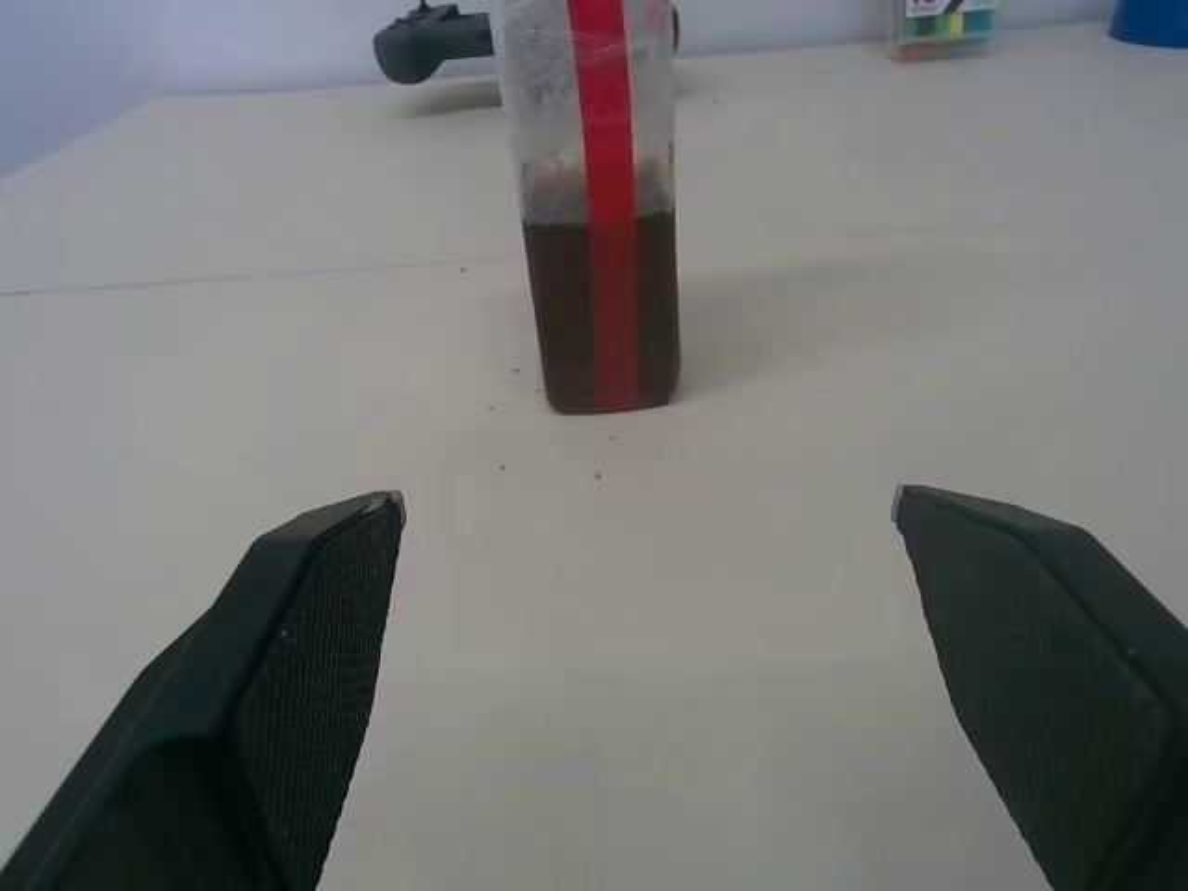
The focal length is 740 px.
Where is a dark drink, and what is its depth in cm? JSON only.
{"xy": [576, 335], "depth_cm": 21.3}
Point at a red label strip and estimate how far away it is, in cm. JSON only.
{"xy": [613, 320], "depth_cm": 21.0}
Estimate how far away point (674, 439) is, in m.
0.204
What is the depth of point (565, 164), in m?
0.189
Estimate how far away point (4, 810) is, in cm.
11.8
